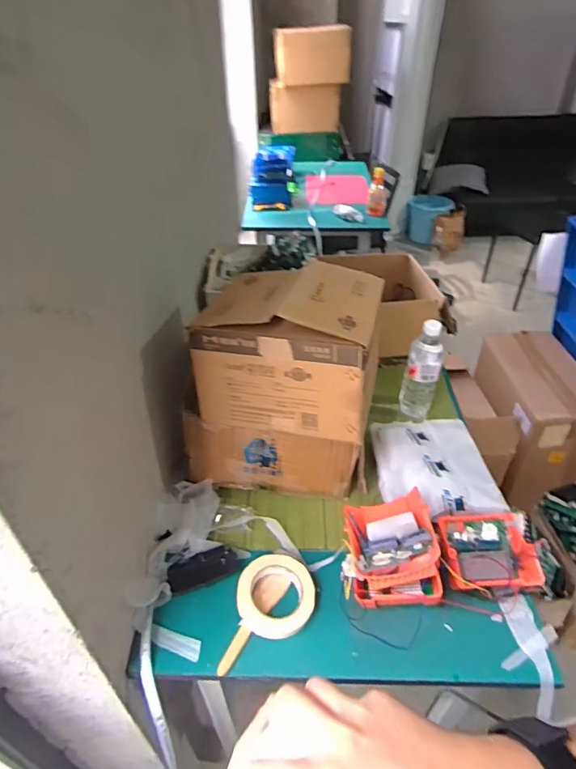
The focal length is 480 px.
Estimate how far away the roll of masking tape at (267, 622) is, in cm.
73.3
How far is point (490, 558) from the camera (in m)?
0.729
